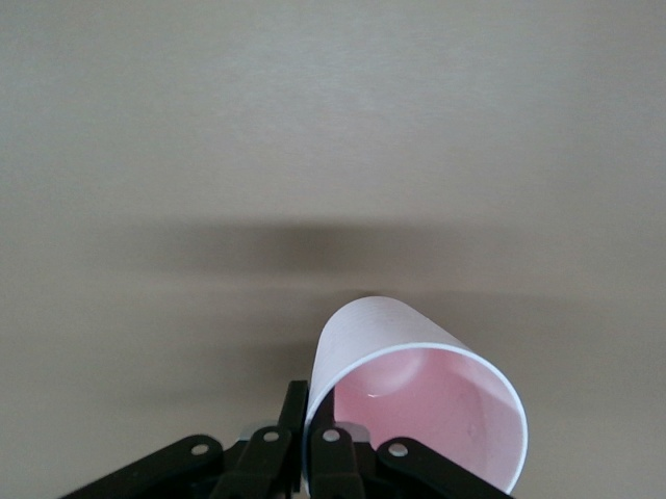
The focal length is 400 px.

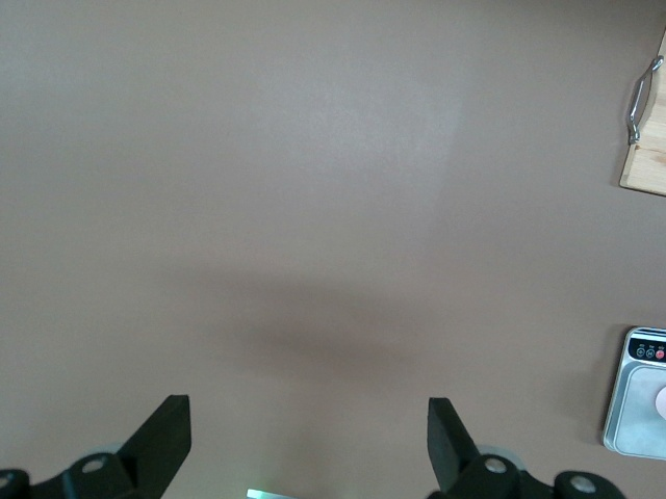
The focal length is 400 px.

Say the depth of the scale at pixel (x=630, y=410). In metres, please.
0.60 m
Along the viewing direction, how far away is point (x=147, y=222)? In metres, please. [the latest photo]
0.60 m
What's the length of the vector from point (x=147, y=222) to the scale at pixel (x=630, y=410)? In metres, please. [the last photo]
0.77 m
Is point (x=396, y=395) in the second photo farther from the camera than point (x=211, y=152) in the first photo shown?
yes
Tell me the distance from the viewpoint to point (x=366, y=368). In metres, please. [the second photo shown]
0.63 m
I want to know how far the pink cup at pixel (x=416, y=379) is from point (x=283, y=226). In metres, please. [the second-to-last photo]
0.11 m
